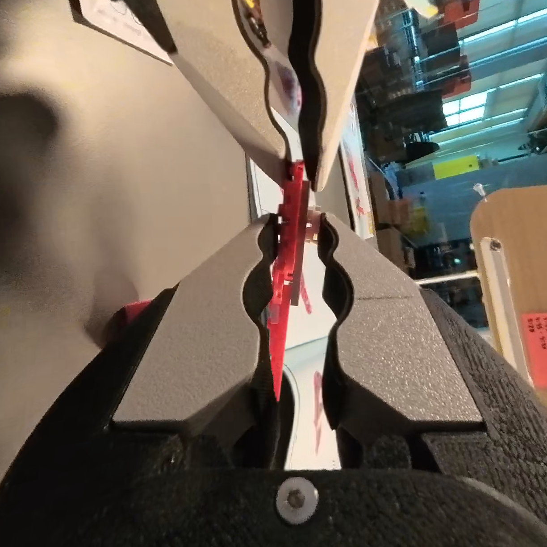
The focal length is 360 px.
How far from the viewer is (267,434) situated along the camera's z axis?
0.705ft

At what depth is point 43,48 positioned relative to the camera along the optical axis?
13.0cm

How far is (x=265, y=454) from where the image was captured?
0.210 m

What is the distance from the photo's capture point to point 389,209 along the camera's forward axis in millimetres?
3025

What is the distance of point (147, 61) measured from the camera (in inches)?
6.90

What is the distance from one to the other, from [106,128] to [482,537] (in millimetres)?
168

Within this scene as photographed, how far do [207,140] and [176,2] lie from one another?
125 mm

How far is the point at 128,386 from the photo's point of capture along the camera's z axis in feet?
0.244

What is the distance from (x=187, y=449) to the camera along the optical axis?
66 mm

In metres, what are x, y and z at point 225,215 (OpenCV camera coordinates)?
(-0.028, -0.036, 0.216)

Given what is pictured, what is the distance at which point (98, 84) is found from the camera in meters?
0.148

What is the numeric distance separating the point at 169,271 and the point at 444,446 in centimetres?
13.8

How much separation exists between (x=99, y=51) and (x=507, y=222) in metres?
0.450

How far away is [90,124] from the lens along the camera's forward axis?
0.143 metres

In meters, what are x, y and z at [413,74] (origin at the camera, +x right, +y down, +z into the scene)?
(1.752, -2.490, 4.197)

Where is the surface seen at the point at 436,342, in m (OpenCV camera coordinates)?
(0.036, 0.015, 0.078)

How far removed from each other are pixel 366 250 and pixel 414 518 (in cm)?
7.3
